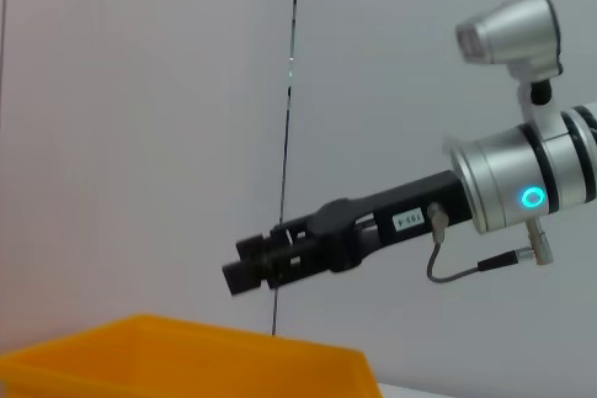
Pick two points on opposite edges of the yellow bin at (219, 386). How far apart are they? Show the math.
Physical span ≈ 22.2 cm
Endpoints: (8, 386), (377, 386)
Span in pixels = 377 - 8 = 369 px
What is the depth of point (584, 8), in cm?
76.4
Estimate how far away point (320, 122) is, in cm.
85.1
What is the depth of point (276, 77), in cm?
83.3
